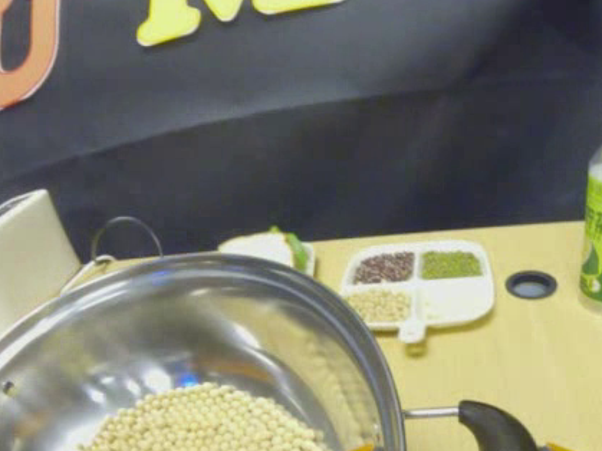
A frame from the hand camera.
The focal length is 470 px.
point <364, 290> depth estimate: 46 cm
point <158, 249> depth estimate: 82 cm
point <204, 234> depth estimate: 80 cm
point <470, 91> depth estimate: 61 cm
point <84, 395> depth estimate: 26 cm
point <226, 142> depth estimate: 73 cm
